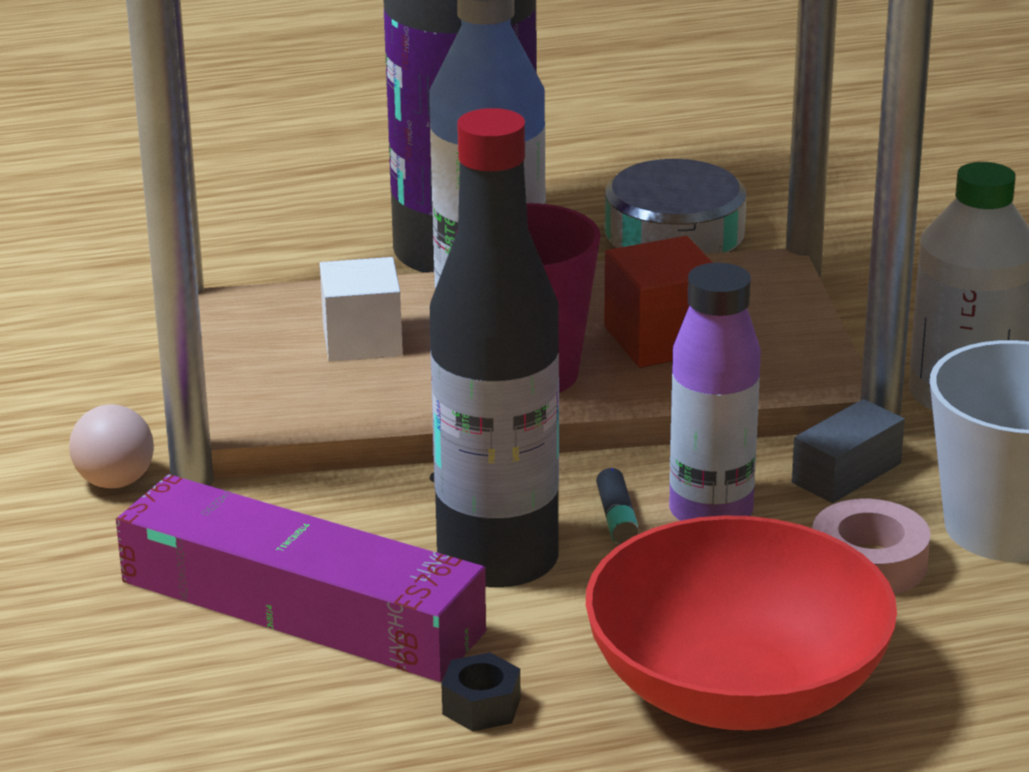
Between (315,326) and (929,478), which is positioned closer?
(929,478)

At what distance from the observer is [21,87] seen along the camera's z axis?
1.724 meters

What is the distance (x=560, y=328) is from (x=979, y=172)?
0.232 m

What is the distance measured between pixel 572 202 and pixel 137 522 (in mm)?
471

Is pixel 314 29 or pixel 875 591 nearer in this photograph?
pixel 875 591

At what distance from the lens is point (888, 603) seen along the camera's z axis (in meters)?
1.110

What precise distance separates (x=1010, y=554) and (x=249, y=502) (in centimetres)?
37.0

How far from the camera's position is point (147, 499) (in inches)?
47.23

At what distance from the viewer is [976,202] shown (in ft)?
4.218

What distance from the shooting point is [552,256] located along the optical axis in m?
1.338

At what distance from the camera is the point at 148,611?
1185 mm

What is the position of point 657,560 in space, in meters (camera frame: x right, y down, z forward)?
(0.067, 0.082, 1.163)

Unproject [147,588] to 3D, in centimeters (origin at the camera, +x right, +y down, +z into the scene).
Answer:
(-17.6, 9.7, 119.9)

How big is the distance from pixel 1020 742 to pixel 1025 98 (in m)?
0.706

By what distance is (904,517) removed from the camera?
1.214 m

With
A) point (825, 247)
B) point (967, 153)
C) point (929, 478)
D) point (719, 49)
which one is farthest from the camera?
point (719, 49)

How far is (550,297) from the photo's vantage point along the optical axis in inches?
45.07
